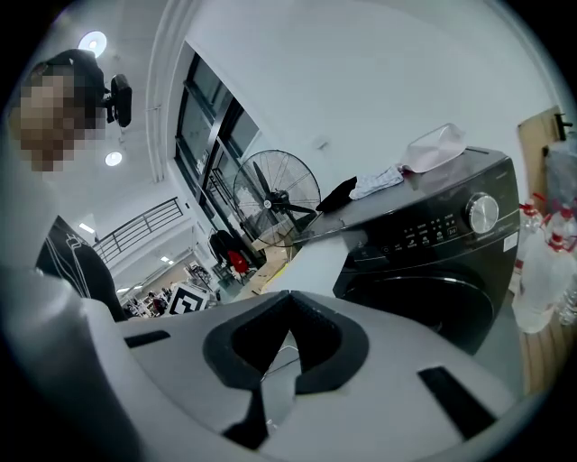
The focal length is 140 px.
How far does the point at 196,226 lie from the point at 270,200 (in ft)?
15.558

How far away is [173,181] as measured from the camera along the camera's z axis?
158.67 inches

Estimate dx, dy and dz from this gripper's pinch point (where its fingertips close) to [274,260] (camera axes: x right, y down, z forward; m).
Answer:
(-0.197, 0.381, 1.618)

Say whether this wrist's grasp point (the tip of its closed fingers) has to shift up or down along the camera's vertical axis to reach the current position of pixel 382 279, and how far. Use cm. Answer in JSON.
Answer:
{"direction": "down", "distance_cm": 6.9}

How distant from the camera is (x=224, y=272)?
12.688 feet

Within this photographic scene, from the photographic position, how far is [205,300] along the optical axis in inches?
7.60

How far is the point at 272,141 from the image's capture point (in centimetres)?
115.3

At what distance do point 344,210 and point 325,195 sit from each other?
0.753 metres

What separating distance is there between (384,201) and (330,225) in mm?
160

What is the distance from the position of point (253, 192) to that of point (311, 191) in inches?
57.38

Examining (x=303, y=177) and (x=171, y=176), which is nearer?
(x=303, y=177)

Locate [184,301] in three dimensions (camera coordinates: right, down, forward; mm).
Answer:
(-181, 128, 180)

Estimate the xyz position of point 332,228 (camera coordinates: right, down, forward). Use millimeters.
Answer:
(111, 5, 352)

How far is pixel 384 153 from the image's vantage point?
732mm

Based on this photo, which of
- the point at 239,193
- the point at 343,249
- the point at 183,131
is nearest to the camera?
the point at 343,249

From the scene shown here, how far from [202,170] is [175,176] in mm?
2338

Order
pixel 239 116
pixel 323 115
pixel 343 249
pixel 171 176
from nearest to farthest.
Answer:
pixel 343 249 → pixel 323 115 → pixel 239 116 → pixel 171 176

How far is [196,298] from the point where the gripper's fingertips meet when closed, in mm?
186

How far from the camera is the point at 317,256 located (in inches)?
14.64

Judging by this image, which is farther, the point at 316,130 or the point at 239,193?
the point at 239,193

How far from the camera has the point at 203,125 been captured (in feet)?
7.500

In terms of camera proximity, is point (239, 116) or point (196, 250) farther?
point (196, 250)

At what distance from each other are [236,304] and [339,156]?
43.17 inches

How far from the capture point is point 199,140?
2632 mm

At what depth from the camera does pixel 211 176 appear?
8.893 ft

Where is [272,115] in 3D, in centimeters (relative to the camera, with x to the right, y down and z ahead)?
(-15.7, -100.0, 101.4)

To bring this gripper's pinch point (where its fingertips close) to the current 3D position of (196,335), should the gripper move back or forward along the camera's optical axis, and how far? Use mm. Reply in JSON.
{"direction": "back", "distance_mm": 62}
